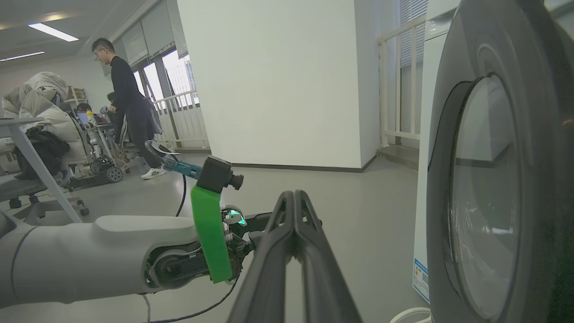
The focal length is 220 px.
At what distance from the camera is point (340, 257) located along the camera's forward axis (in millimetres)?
789

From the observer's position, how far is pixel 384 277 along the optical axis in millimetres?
679

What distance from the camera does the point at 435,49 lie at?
1.376 feet

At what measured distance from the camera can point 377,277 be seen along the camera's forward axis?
0.684 meters

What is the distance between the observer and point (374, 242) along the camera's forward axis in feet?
2.730

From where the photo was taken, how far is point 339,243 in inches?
33.74
